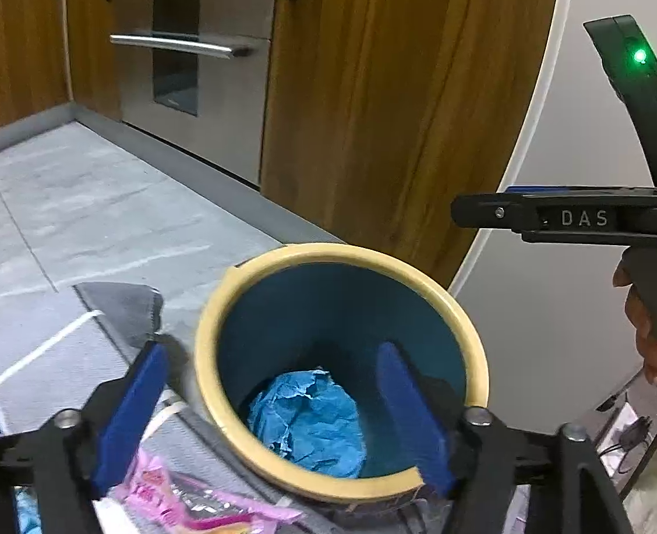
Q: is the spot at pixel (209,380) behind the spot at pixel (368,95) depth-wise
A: No.
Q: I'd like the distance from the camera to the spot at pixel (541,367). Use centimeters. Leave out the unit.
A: 41.4
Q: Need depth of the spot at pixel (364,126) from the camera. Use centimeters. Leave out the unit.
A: 52.6
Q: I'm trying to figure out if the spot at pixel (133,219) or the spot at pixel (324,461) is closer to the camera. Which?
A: spot at pixel (324,461)
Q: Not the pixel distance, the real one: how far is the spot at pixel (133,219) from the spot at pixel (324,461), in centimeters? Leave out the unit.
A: 67.5
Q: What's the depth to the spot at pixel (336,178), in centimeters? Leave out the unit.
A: 60.6
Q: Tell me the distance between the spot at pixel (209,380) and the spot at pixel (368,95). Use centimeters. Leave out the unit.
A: 44.9
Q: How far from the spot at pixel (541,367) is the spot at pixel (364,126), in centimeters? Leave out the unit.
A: 43.8
